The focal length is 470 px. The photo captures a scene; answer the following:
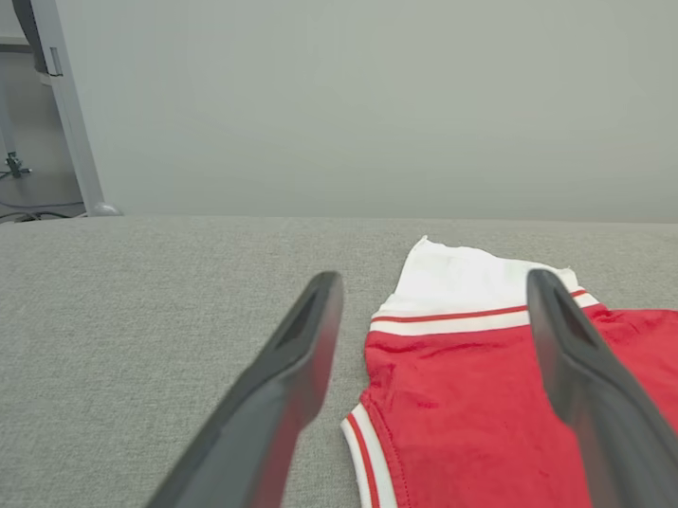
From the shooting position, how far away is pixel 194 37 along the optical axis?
1.830ft

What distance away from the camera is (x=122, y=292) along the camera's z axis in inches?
12.75

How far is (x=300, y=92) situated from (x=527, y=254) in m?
0.355

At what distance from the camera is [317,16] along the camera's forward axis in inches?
21.03

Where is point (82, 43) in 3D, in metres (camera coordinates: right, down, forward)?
(-0.290, -0.242, 0.571)

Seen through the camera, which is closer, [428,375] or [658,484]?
[658,484]

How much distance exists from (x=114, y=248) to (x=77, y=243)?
34 millimetres

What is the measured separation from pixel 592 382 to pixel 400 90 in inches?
21.62

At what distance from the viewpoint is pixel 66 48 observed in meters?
0.575

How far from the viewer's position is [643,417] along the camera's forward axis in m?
0.063

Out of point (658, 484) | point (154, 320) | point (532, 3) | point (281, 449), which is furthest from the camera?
point (532, 3)

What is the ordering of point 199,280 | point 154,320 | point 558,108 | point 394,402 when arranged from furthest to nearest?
point 558,108 > point 199,280 > point 154,320 > point 394,402

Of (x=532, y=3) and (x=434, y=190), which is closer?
(x=532, y=3)

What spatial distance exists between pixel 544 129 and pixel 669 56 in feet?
0.579

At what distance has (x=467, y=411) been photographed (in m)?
0.228

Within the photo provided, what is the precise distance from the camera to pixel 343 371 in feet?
0.846

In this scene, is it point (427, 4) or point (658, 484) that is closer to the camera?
point (658, 484)

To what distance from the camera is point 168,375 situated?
25.9 centimetres

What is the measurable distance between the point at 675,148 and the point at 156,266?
2.158ft

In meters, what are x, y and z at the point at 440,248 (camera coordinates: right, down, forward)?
(0.083, -0.004, 0.369)

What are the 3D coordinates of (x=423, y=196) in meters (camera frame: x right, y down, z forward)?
(0.120, -0.082, 0.645)

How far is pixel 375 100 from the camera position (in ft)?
1.901

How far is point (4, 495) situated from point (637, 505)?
0.798 feet
